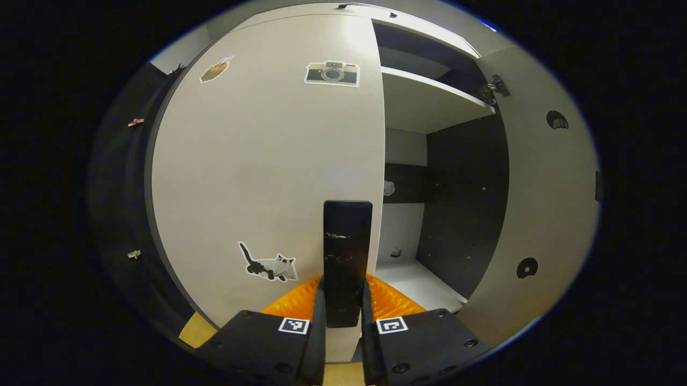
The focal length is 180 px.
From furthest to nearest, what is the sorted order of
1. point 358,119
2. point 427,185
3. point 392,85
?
point 427,185 > point 392,85 > point 358,119

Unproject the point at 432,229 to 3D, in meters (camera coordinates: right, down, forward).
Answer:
(0.241, 0.102, 0.407)

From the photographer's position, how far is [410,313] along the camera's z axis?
6.9 cm

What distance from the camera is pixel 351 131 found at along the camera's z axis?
0.418 feet

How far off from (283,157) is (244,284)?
146 millimetres

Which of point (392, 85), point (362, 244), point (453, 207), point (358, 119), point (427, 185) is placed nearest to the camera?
point (362, 244)

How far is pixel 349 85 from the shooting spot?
0.401 feet

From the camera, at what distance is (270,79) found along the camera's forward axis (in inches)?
4.40

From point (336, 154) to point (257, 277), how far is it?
0.482 feet

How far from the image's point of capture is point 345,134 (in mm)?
127

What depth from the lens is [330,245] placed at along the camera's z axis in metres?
0.100

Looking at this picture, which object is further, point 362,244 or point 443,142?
point 443,142

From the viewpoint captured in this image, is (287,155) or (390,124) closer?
(287,155)

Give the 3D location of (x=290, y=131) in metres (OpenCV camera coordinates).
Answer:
(-0.041, -0.057, 0.121)

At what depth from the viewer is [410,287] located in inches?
12.47

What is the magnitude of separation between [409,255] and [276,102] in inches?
20.53

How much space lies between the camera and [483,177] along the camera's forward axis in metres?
0.240

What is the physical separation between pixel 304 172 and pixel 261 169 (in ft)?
0.115

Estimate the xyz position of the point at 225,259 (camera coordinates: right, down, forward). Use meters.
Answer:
(-0.112, 0.070, 0.126)

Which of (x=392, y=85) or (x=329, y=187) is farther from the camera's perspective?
(x=392, y=85)

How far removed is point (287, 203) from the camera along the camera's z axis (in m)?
0.127

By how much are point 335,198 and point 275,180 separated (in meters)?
0.049

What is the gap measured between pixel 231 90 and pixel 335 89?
100mm
